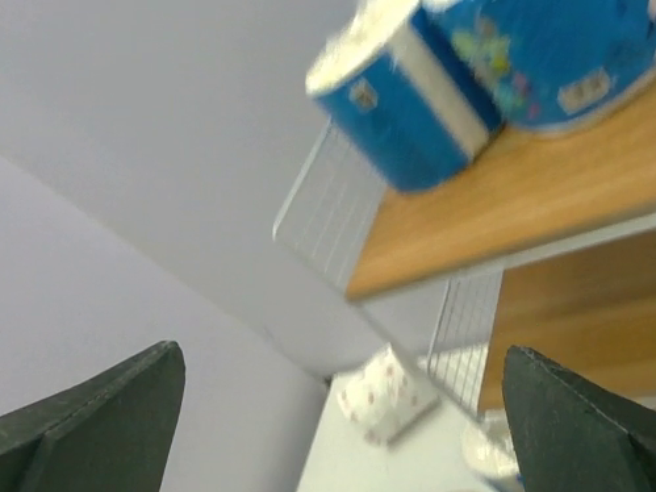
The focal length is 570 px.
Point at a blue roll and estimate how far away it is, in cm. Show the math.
Pixel: (393, 87)
Opposite edges: (356, 15), (445, 181)
Size in the image = √((445 − 356)² + (181 − 15)²) = 188 px
Physical size ≈ 12.5 cm
Distance from the camera = focal length × physical size ÷ size in the image = 570 × 12.5 ÷ 188 = 37.9 cm
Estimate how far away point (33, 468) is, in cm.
7.8
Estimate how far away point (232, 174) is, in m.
0.742
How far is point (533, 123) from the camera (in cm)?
34.4
